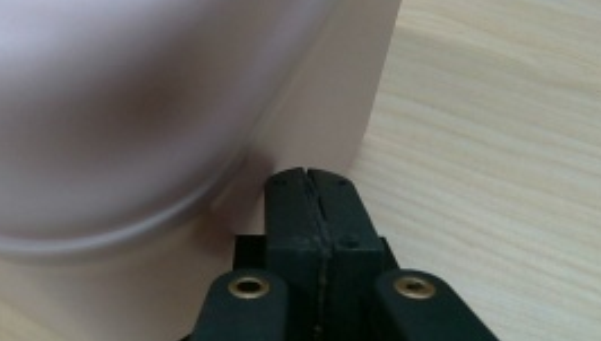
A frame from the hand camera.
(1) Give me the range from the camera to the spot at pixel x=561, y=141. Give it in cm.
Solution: 24.3 cm
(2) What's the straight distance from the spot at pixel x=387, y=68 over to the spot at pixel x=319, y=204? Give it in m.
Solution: 0.183 m
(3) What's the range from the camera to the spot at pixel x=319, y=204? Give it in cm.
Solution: 9.9 cm
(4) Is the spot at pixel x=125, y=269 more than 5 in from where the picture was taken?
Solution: nope
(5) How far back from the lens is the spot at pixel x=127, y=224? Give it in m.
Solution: 0.079 m
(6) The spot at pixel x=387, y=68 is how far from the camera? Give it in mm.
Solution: 266 mm
